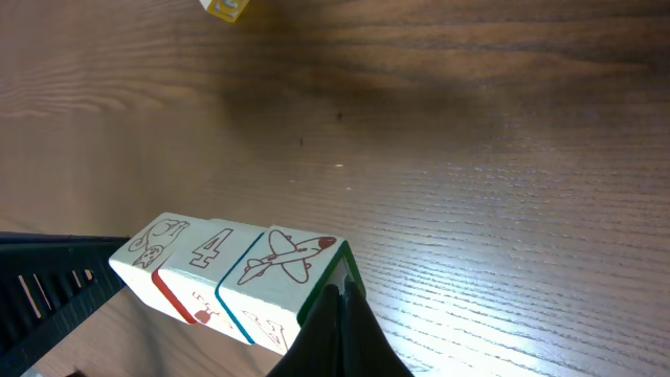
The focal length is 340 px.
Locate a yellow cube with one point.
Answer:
(226, 8)

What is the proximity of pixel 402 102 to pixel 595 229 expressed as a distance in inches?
4.84

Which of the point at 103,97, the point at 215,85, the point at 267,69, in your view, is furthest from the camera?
the point at 103,97

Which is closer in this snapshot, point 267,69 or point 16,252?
point 16,252

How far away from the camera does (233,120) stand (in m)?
0.294

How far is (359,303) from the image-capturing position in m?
0.079

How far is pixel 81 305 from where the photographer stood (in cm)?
13.1

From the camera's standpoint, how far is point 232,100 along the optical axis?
0.962 feet

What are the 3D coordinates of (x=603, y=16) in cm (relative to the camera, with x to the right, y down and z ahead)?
(12.8, -8.1, 15.9)

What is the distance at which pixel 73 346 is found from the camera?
506mm

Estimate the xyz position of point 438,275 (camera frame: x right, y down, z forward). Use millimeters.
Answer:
(65, 55, 208)

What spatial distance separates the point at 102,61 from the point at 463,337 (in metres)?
0.482

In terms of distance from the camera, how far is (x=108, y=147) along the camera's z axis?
16.28 inches

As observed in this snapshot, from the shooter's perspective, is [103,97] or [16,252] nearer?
[16,252]

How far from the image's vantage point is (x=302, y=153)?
257mm

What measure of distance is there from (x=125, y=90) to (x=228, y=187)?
20.1 centimetres

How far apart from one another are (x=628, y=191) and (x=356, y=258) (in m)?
0.154

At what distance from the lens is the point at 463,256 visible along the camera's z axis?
200 mm
